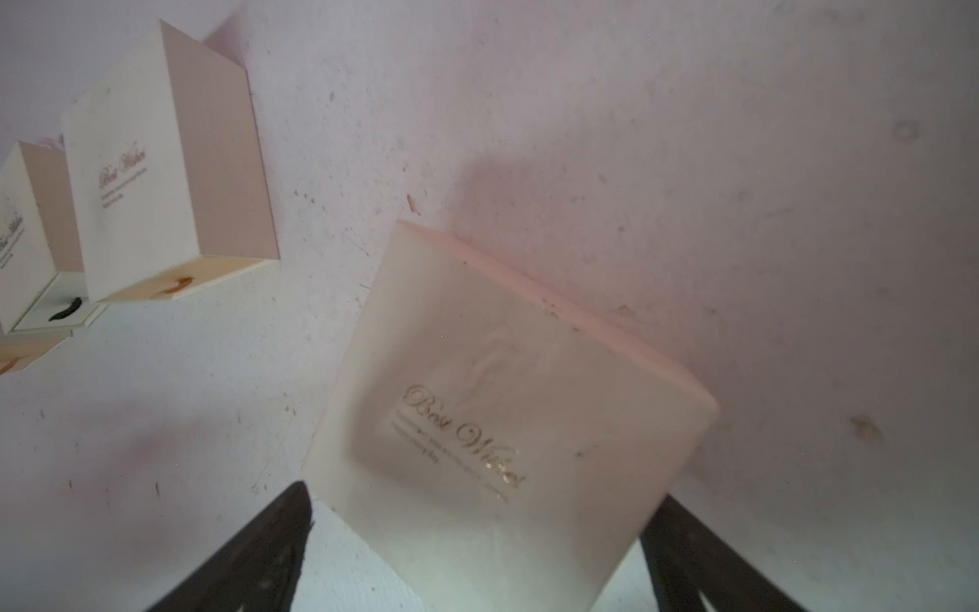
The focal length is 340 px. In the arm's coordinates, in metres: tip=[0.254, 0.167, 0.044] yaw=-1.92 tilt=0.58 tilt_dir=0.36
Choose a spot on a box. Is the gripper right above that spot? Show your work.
Box: at (508, 432)
Going straight down, the gripper lands at: (475, 500)
Offset right in the picture ≈ 0.008 m
Offset up in the picture ≈ 0.018 m
Picture right, in the arm's axes = (cos(yaw), sin(yaw)) = (cos(-1.92), sin(-1.92)) = (-0.342, -0.940)
Picture up, in the arm's axes = (-sin(yaw), cos(yaw)) = (0.940, -0.342)
Move = offset right × picture right + offset up × picture up = 0.008 × (-0.342, -0.940) + 0.018 × (0.940, -0.342) = (0.014, -0.014) m
Goal = tip + move = (0.254, 0.167) + (0.014, -0.014) = (0.268, 0.153) m
Distance to move = √(0.014² + (-0.014)²) = 0.01980 m
Lined up (within 0.02 m)? 0.01980 < 0.02, so yes
